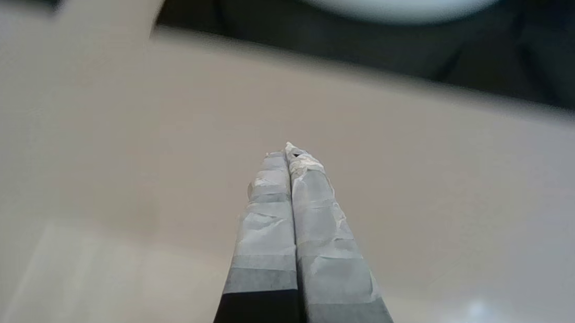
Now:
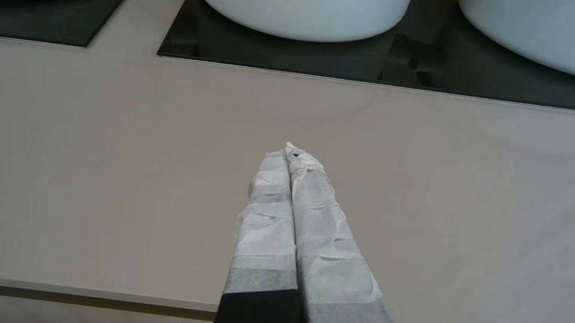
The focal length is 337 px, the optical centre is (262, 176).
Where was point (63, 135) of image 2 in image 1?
[22, 163]
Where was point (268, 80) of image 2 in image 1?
[305, 82]
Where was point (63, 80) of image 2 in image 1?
[23, 66]
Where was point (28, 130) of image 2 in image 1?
out of view
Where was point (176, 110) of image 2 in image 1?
[172, 130]
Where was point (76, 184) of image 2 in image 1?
[38, 246]
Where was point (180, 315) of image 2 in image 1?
out of view
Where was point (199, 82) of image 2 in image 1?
[206, 80]
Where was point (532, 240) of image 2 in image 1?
out of view
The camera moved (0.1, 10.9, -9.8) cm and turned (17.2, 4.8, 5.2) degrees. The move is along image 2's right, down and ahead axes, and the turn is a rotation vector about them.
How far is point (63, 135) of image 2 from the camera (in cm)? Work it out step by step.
In image 1: (22, 163)
Lens distortion: small
With the camera's turn undone = (22, 163) rotated by (-17.2, -4.8, -5.2) degrees = (-32, 295)
Disparity in y = 295 − 135 = 160 px
Pixels from centre = 295 − 176 = 119 px
Depth = (focal length × move down − pixels from centre × move ahead) ÷ disparity = (337 × 10.9 − 119 × (-9.8)) ÷ 160 = (3673.3 − (-1166.2)) ÷ 160 = 4839.5 ÷ 160 = 30.2 cm
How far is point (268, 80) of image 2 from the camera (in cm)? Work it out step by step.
In image 1: (305, 82)
Lens distortion: small
With the camera's turn undone = (305, 82) rotated by (-17.2, -4.8, -5.2) degrees = (272, 184)
Disparity in y = 184 − 80 = 104 px
Pixels from centre = 184 − 176 = 8 px
Depth = (focal length × move down − pixels from centre × move ahead) ÷ disparity = (337 × 10.9 − 8 × (-9.8)) ÷ 104 = (3673.3 − (-78.4)) ÷ 104 = 3751.7 ÷ 104 = 36.1 cm
